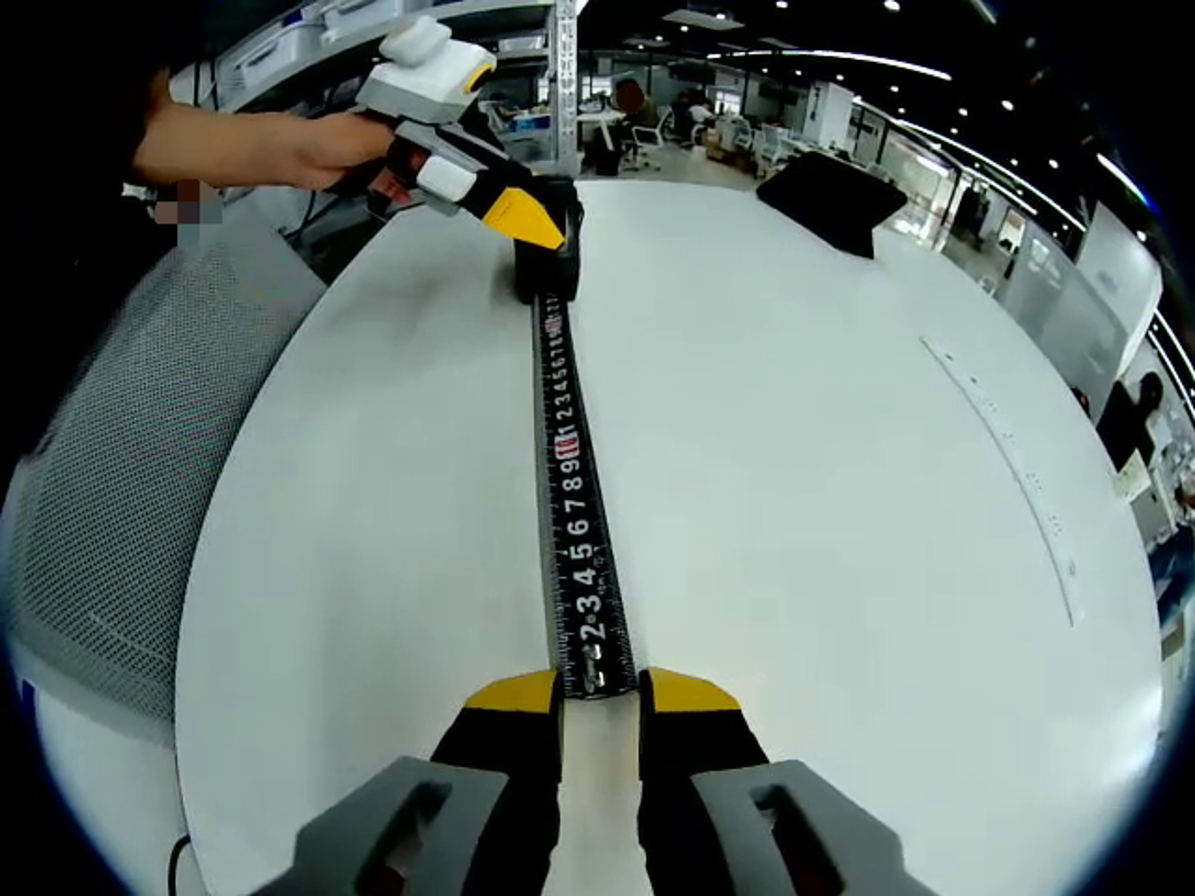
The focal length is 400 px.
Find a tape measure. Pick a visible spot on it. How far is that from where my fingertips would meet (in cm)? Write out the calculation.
Where the fingertips would meet: pixel (613, 658), depth ≈ 12.5 cm
Tape measure: pixel (594, 663), depth ≈ 11.4 cm
Forward = object depth - fingertip depth = 11.4 - 12.5 = -1.1 cm
Right of the fingertips ≈ -0.6 cm
Down from the fingertips ≈ -0.4 cm
Distance = sqrt(forward^2 + right^2 + down^2) = sqrt((-1.1)^2 + (-0.6)^2 + (-0.4)^2) = 1.3 cm
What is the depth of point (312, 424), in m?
0.189
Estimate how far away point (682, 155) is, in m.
3.694
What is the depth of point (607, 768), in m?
0.102
